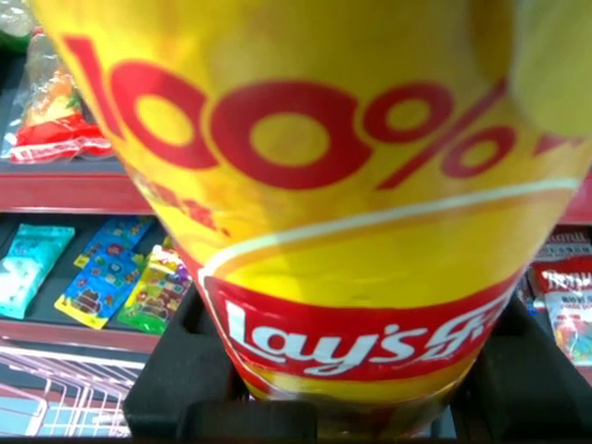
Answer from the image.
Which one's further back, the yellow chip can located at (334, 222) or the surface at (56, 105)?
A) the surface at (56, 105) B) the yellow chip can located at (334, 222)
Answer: A
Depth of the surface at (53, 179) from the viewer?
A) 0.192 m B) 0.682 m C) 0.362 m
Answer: C
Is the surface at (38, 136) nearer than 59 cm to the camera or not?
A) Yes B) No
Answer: A
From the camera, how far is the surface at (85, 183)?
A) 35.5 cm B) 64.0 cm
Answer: A
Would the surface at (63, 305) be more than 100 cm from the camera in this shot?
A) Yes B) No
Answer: B
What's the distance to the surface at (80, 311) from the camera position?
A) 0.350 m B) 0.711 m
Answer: B
